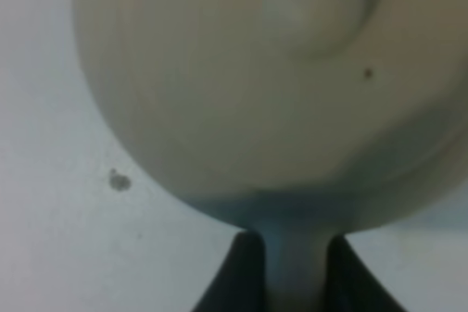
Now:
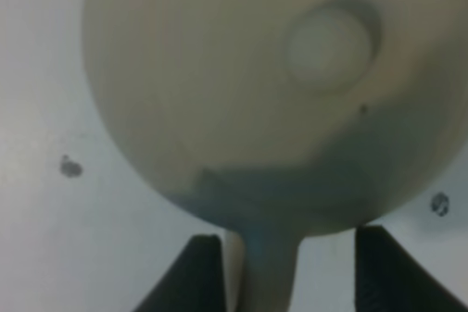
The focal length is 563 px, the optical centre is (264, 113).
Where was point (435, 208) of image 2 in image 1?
out of view
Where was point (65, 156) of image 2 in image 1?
[112, 170]
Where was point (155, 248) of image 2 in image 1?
[211, 257]
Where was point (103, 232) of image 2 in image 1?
[158, 245]
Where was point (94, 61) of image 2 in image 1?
[126, 71]
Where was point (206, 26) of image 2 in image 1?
[228, 20]
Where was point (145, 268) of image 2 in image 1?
[205, 279]
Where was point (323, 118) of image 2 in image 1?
[367, 102]
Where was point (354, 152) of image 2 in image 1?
[407, 137]
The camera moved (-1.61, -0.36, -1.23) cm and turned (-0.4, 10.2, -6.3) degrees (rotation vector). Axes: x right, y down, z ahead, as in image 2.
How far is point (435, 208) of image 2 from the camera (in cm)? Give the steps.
Match in image 1: out of view, so can't triangulate
Depth ≈ 17.8 cm
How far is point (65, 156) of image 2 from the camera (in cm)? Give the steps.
Match in image 1: (112, 170)
Lens distortion: small
With the camera's turn undone = (112, 170) rotated by (0.4, -10.2, 6.3) degrees = (-8, 146)
Parallax in x = -8 - 65 = -73 px
Pixels from centre = -8 - 264 = -272 px
Depth = (focal length × move right - pixels from centre × move ahead) / parallax = (563 × (-1.61) - (-272) × (-1.23)) / (-73) = (-906.43 - 334.56) / (-73) = -1240.99 / (-73) = 17.0 cm
